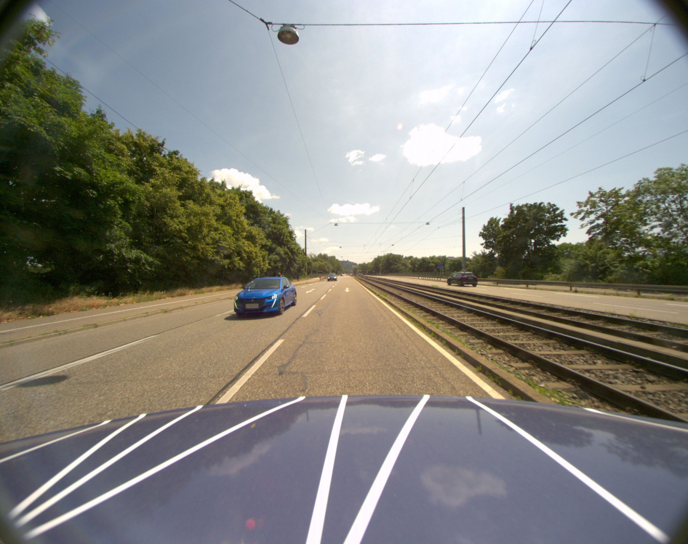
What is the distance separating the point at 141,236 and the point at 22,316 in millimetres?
7021

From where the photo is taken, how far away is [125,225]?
41.5 feet

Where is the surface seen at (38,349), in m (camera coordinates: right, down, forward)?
(-7.85, 1.91, 6.18)

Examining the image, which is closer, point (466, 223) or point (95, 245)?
point (95, 245)

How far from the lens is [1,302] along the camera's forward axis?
347 inches

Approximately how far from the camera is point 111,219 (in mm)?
10877

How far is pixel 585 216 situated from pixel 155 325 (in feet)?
125

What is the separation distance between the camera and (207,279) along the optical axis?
22528 millimetres

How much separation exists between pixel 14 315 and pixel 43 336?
3.65m

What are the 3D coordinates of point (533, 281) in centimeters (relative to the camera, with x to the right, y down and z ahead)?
(1763, 67, 2267)

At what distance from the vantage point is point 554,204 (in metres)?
29.3

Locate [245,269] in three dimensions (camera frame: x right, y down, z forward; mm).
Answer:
(-10542, -539, 25460)

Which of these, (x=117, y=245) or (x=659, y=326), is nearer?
(x=659, y=326)

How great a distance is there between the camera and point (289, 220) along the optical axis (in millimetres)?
41851

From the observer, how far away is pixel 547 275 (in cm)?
2607

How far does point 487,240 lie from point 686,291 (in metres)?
27.1

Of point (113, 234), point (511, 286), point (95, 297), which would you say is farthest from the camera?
point (511, 286)

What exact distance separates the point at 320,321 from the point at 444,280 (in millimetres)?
38786

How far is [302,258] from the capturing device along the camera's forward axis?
4775 cm

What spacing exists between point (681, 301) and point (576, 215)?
1778 cm

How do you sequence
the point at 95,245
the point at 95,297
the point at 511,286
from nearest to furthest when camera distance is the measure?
the point at 95,245, the point at 95,297, the point at 511,286

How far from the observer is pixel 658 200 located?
1912 centimetres
